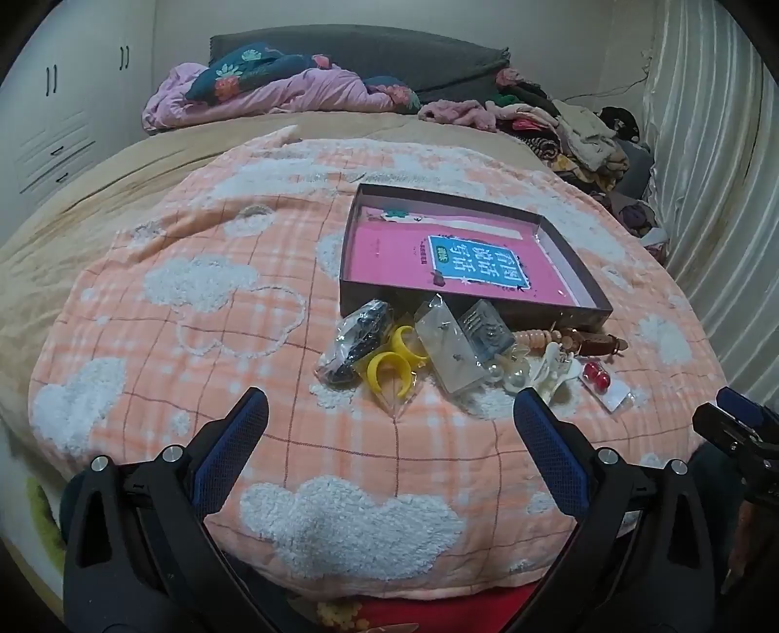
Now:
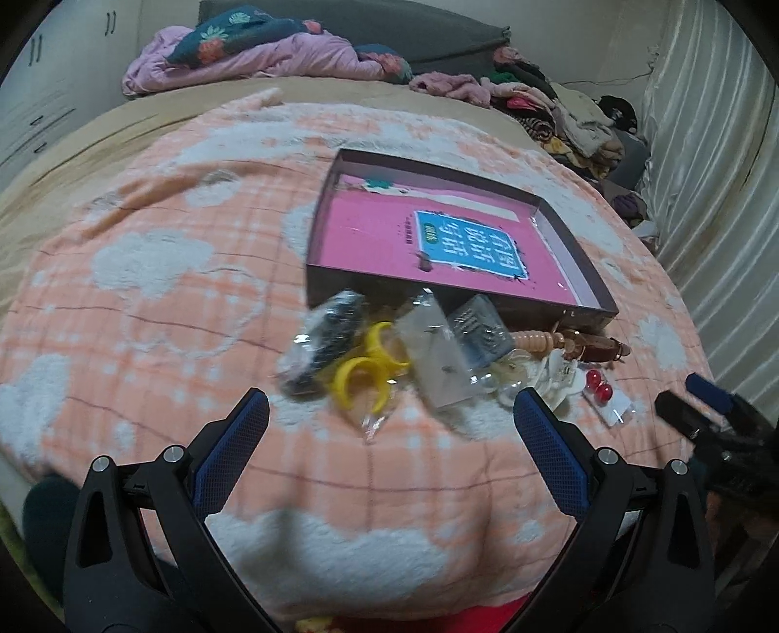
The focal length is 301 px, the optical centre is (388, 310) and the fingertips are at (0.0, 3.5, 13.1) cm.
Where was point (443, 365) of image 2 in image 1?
[454, 353]
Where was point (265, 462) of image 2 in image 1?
[309, 439]
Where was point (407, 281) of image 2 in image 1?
[423, 291]
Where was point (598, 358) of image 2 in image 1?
[595, 351]
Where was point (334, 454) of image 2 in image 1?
[367, 431]
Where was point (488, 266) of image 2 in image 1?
[493, 279]
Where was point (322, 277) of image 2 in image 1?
[352, 290]
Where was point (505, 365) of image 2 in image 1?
[508, 357]
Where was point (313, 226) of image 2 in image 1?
[342, 251]
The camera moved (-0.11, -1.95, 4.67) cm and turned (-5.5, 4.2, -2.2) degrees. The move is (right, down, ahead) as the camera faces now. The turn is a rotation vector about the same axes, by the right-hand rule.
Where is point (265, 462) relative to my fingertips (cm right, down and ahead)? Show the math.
Match in image 1: (309, 439)
Lens distortion: too large to triangulate
Depth by eye ≈ 14.8 cm
Right of the camera ≈ -7.2 cm
Down from the camera ≈ 8.9 cm
From the fingertips = (right, down, depth) - fingertips = (-7.2, 8.9, 14.8) - (0.0, 3.5, 13.1) = (-7.2, 5.4, 1.7) cm
Between the fingers? no
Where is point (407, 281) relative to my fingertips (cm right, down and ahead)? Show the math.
Match in image 1: (423, 291)
Lens distortion: small
Without the rotation = (423, 291) rotated by (5.5, -4.2, 2.2) degrees = (402, 263)
Disparity in y = 263 - 281 = -18 px
Pixels from centre = 263 - 310 = -47 px
Depth = (focal length · move down - pixels from centre · move ahead) / disparity = (301 · (-1.95) - (-47) · 4.67) / (-18) = (-586.95 - (-219.49)) / (-18) = -367.46 / (-18) = 20.4 cm
Right of the camera = (x - centre x) · depth / focal length = (407 - 388) · 20.4 / 301 = 1.3 cm
Down from the camera = (y - centre y) · depth / focal length = (281 - 310) · 20.4 / 301 = -2.0 cm
From the fingertips = (right, down, depth) - fingertips = (1.3, -2.0, 20.4) - (0.0, 3.5, 13.1) = (1.3, -5.5, 7.3) cm
Between the fingers? no
